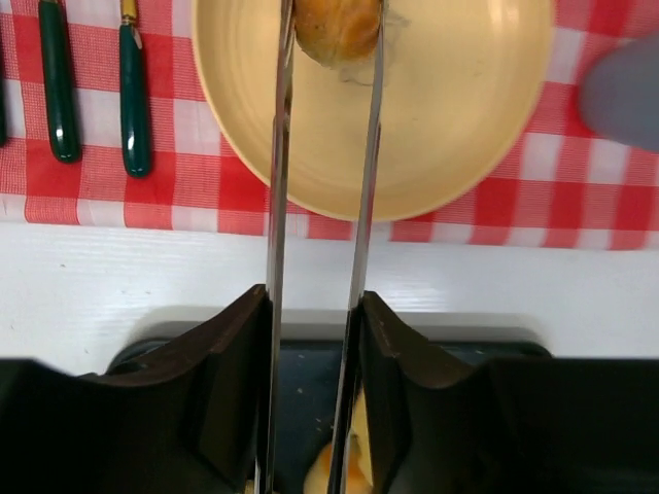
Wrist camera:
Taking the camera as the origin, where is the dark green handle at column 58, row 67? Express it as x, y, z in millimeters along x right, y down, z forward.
(-147, -100, 217)
